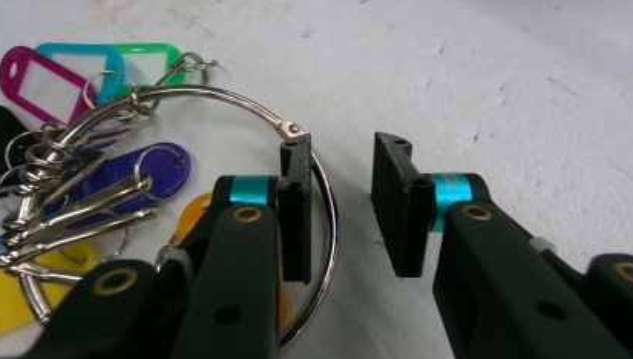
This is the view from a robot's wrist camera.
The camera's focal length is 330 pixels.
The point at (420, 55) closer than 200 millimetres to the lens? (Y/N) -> Y
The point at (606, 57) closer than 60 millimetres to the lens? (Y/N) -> N
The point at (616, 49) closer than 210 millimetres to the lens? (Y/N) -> Y
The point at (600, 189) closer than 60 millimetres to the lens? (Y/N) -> N
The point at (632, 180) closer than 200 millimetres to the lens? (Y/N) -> Y
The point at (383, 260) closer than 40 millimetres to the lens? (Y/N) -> N
